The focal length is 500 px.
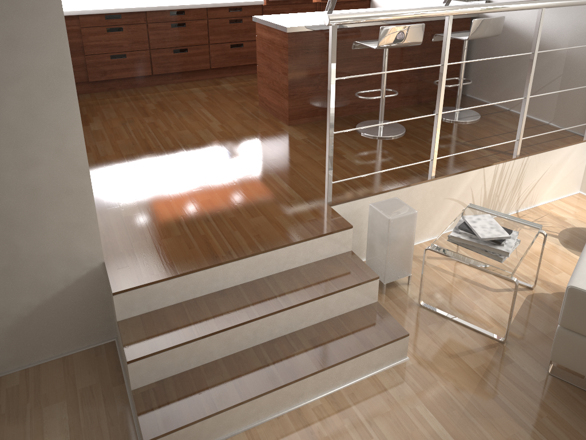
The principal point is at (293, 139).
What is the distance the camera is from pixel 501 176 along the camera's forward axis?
11.3 ft

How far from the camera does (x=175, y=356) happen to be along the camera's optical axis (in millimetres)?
2062

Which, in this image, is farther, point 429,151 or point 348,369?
point 429,151

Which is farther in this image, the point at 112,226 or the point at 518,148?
the point at 518,148

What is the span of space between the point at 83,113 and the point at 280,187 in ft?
7.40

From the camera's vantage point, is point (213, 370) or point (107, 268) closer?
point (213, 370)

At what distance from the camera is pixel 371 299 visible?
2493mm

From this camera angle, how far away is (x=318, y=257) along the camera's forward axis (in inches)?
102

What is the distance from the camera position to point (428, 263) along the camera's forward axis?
3.07m

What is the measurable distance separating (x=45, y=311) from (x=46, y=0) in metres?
1.37

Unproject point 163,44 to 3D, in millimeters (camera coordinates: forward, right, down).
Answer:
(5059, -1309, -955)

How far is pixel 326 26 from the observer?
3.88m

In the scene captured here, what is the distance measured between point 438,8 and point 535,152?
1.45 m

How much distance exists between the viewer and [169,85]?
17.1ft

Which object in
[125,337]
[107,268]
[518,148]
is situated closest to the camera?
[125,337]

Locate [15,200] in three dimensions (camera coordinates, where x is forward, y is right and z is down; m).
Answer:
(2.06, -1.14, 0.25)

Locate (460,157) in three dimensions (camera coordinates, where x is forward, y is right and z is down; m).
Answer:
(3.44, 1.15, 0.12)

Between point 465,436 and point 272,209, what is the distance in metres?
1.37

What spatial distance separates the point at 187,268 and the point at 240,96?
274cm

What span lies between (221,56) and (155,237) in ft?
10.4

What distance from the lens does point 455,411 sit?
2102mm

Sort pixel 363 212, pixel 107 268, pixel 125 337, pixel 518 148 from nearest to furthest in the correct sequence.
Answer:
pixel 125 337
pixel 107 268
pixel 363 212
pixel 518 148

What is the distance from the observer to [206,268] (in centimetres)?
229
